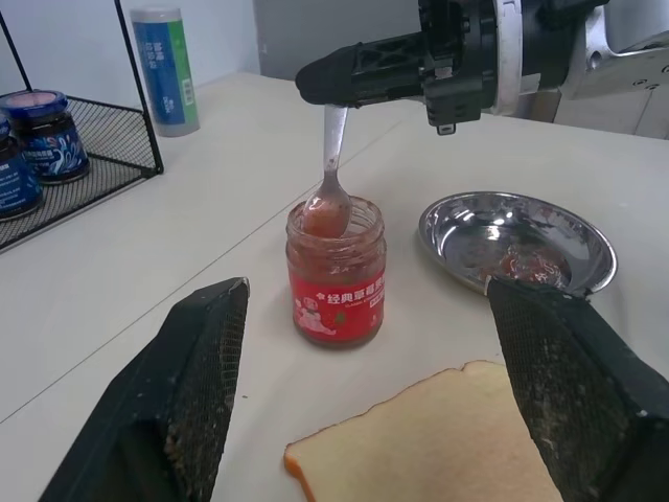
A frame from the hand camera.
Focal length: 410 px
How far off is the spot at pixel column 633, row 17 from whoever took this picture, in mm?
Somewhere near 168 mm.
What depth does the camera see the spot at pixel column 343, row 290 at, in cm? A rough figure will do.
22 cm, roughly.
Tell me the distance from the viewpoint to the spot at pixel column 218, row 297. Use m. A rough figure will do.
The spot at pixel column 218, row 297 sits about 0.08 m away.
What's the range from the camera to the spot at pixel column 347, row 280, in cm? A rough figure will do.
Depth: 22 cm.
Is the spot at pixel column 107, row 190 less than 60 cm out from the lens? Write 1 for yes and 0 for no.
1
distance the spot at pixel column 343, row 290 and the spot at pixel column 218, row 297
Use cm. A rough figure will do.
Just about 14 cm.
